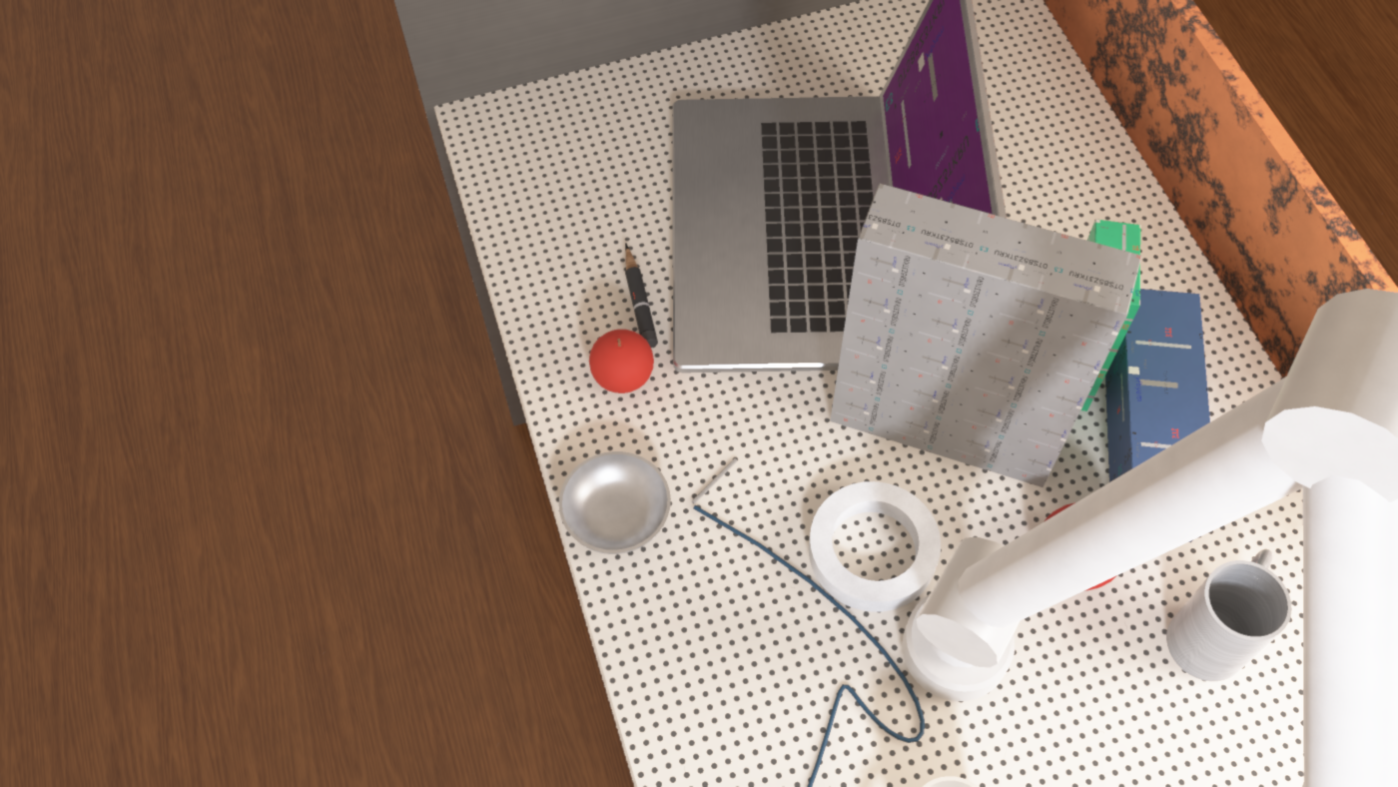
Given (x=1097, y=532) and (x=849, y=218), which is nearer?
(x=1097, y=532)

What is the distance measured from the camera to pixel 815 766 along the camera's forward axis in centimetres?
107.8

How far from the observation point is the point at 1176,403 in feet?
3.81

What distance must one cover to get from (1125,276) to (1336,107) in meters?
1.68

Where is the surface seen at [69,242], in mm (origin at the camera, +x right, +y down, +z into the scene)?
(-1071, -257, 2255)

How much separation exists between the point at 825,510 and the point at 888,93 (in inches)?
19.10

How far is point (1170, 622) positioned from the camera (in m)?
1.13

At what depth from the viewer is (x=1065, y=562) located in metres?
0.85

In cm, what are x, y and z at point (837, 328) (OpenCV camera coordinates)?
(13.3, -6.3, 127.6)

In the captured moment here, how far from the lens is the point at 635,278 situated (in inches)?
51.37

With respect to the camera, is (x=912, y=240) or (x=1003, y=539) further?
(x=1003, y=539)

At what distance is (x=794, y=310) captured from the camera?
1287 millimetres

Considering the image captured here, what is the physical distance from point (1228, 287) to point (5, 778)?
66.08 inches

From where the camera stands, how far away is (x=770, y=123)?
1.41m

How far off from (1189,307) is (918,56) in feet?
1.19

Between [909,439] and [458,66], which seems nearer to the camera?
[909,439]

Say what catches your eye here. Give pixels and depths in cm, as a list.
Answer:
- box (976, 333): 103.9 cm

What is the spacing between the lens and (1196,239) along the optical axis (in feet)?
4.58
